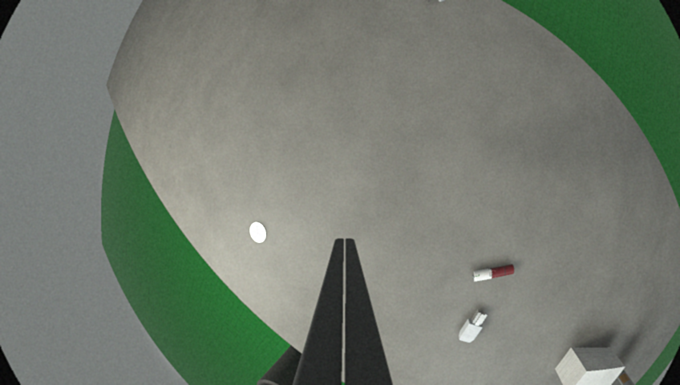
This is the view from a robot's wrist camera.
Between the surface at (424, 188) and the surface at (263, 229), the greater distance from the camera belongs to the surface at (263, 229).
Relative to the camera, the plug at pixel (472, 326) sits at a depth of 19 cm.
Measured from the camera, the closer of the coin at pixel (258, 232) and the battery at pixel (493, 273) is the battery.
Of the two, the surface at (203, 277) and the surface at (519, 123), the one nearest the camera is the surface at (519, 123).
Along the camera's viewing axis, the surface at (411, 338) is 22 cm out.
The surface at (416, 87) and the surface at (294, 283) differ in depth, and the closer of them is the surface at (416, 87).
